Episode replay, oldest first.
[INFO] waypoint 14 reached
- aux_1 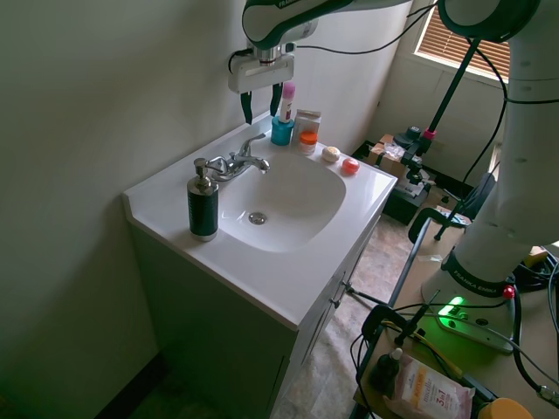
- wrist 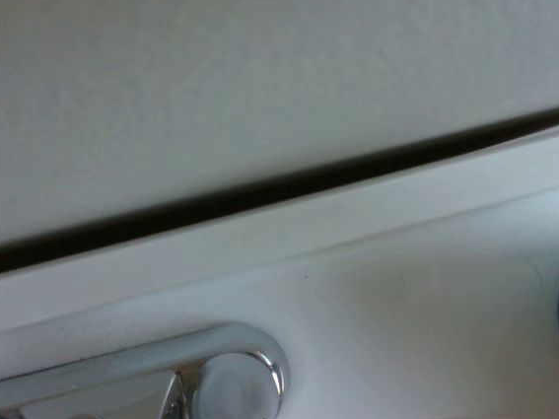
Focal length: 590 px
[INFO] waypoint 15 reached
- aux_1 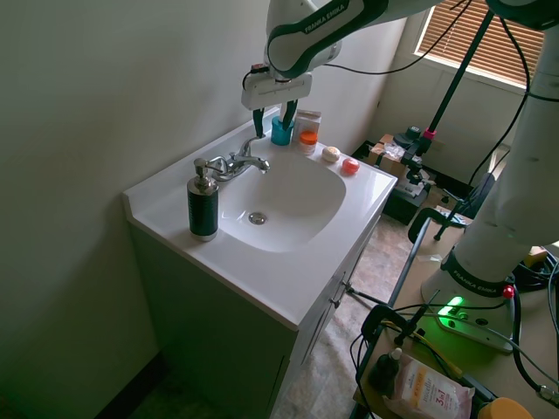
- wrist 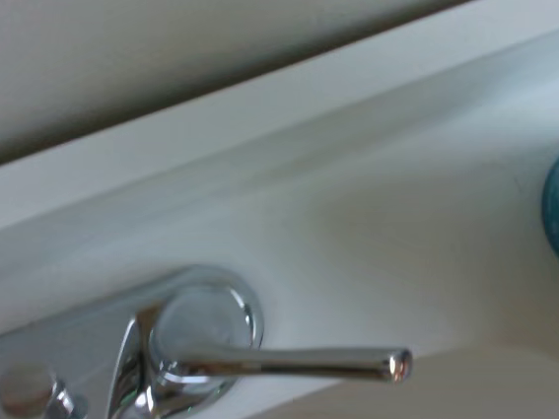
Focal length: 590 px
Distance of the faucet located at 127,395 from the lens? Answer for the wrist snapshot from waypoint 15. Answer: 20.7 cm.
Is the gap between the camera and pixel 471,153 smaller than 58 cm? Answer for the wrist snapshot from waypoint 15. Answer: Yes.
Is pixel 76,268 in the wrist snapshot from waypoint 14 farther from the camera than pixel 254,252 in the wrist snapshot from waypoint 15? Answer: No.
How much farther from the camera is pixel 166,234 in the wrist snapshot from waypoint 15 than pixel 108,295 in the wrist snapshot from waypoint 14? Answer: 4.3 cm.
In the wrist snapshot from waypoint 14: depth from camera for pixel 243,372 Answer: 23.8 cm.
